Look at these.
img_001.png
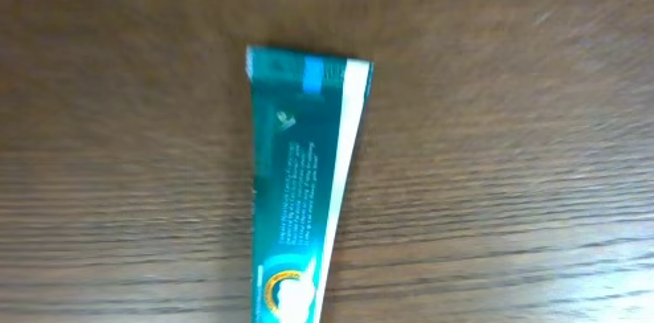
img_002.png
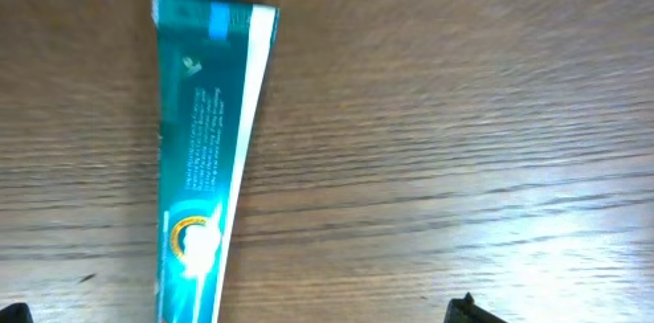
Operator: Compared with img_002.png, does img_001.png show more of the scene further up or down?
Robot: up
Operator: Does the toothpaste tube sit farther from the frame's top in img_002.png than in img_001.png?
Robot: no
